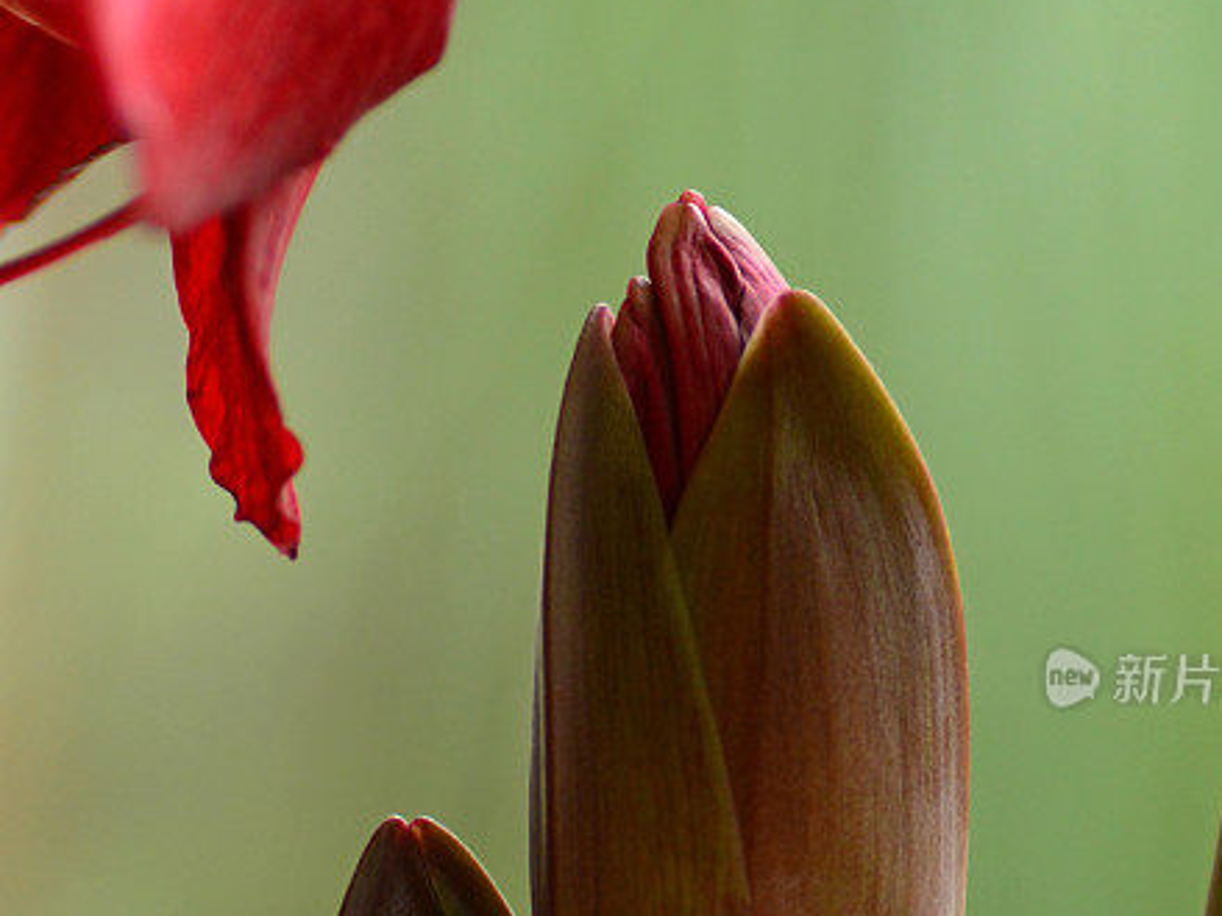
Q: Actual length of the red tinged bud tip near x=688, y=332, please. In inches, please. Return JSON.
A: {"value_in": 0.9}
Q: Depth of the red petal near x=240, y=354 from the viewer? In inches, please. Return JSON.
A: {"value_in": 9.9}
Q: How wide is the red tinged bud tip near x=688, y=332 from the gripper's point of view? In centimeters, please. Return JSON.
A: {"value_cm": 1.0}
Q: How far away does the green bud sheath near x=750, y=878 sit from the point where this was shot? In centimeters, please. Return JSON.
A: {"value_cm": 27.0}
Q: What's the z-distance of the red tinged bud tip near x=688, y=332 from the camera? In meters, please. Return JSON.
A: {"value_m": 0.274}
